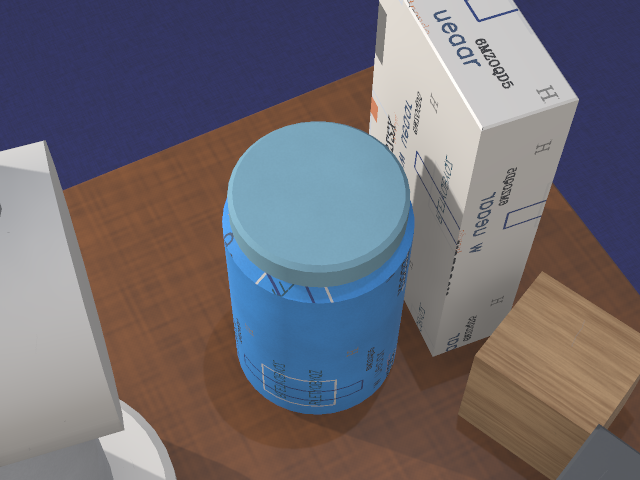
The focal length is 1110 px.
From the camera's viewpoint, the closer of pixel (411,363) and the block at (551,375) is the block at (551,375).
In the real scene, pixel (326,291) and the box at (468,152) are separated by 7.5 cm, point to point.
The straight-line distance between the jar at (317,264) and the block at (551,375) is 12.1 cm.
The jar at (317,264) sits 41.2 cm from the camera.
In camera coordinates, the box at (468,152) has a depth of 40.6 cm.
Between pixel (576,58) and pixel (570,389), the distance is 138.7 cm.
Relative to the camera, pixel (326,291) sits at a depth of 42.5 cm.
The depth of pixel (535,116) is 39.3 cm.
